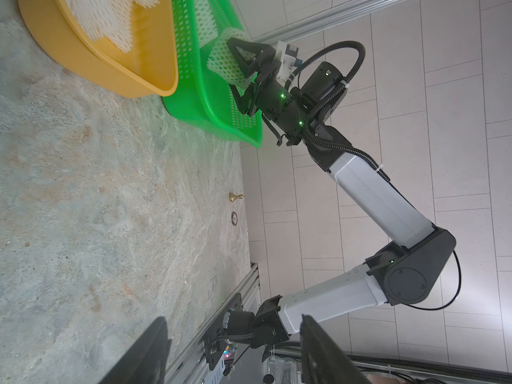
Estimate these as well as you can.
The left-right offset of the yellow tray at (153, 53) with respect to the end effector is 11.4 centimetres left.
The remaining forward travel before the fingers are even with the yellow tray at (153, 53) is 28.9 centimetres.
